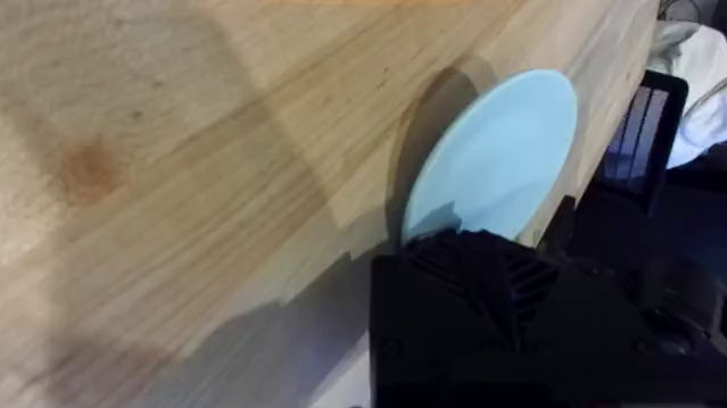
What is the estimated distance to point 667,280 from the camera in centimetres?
33.3

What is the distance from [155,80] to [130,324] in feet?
0.184

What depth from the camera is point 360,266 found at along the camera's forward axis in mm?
167

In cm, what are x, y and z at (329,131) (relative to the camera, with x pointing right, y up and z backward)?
(-1.1, 2.3, -13.3)

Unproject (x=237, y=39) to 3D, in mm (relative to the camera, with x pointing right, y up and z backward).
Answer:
(-30, 39, -99)

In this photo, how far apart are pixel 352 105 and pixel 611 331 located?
11.2 cm

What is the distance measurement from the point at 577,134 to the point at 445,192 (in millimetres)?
299

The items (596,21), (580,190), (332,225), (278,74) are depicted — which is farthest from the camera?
(580,190)

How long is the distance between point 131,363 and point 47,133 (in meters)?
0.057

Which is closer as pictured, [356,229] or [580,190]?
[356,229]

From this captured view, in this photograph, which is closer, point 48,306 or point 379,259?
point 48,306

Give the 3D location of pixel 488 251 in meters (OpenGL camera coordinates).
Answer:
(0.051, -0.020, -0.170)

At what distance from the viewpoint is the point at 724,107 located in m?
1.210

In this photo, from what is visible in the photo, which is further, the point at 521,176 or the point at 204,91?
the point at 521,176

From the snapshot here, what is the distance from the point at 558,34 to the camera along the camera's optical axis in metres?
0.286

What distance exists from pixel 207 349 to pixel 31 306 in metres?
0.047

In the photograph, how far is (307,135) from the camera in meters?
0.125

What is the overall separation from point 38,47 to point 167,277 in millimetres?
55

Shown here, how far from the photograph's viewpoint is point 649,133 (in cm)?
112.7

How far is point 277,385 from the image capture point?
0.478 feet

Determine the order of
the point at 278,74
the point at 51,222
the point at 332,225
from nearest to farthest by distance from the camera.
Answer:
the point at 51,222
the point at 278,74
the point at 332,225

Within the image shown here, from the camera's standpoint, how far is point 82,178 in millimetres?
81

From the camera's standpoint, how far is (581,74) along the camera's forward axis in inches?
14.34
